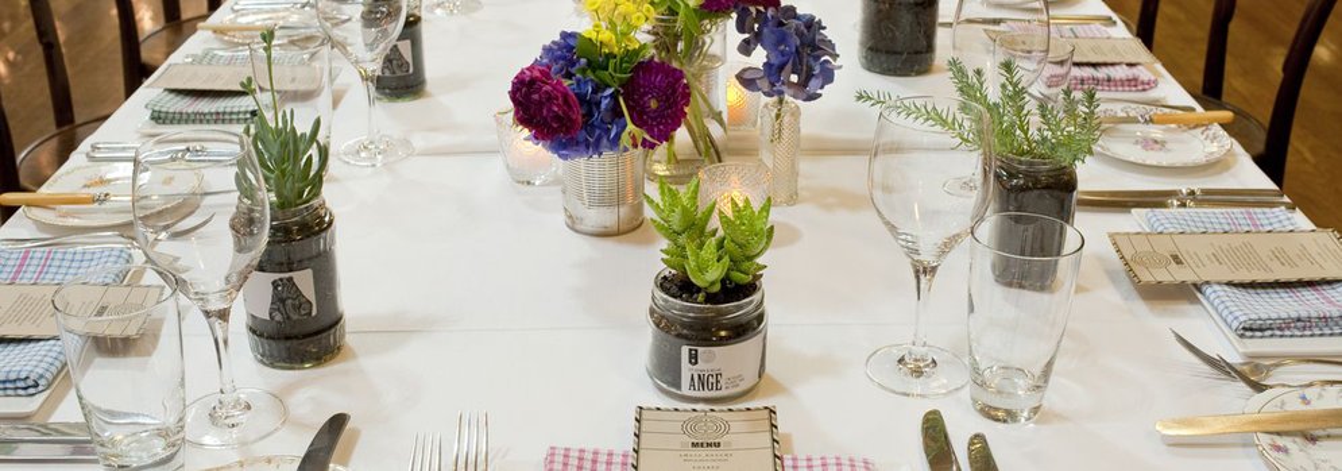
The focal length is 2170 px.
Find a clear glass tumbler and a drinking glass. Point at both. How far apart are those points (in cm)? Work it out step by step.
Clear glass tumbler: at (1017, 311), depth ~ 143.4 cm
Drinking glass: at (209, 258), depth ~ 140.4 cm
Gap in the image plane ~ 52.8 cm
Depth gap = 143.4 - 140.4 = 3.0 cm
Total distance = sqrt(gap in the image plane**2 + depth gap**2) = sqrt(52.8**2 + 3.0**2) = 52.9 cm
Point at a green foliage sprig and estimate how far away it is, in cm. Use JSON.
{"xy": [1008, 115], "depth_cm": 161.1}
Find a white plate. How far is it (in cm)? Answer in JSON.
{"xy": [97, 185], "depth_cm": 180.6}
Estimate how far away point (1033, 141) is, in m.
1.62
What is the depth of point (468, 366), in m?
1.53
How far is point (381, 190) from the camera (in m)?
1.84
